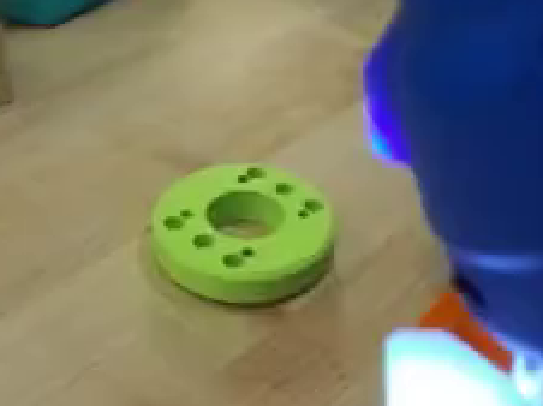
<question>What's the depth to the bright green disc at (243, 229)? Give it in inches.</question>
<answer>Roughly 17.3 in from the viewpoint.</answer>
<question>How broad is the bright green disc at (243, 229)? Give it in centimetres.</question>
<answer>That'd be about 8.4 cm.</answer>
